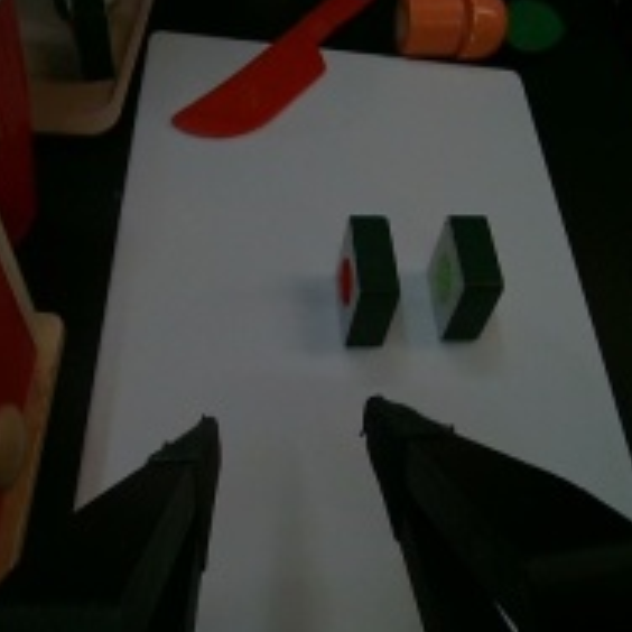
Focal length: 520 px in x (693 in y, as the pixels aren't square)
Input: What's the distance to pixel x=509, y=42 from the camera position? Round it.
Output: Maybe 39 centimetres.
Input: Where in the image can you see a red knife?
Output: x=273, y=65
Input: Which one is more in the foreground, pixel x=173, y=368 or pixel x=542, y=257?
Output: The nearer one is pixel x=173, y=368.
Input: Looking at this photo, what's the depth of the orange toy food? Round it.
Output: Close to 36 centimetres.
